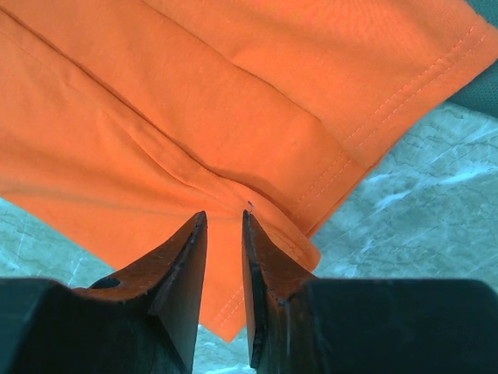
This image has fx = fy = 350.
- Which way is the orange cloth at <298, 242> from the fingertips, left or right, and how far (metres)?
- Best guess: 0.041 metres to the right.
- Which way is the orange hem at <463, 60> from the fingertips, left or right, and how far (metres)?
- Best guess: 0.109 metres to the right.
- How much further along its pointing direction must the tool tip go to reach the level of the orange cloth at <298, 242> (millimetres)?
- Still 17 millimetres.
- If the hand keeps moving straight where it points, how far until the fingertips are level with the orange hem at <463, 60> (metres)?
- Something like 0.060 metres.
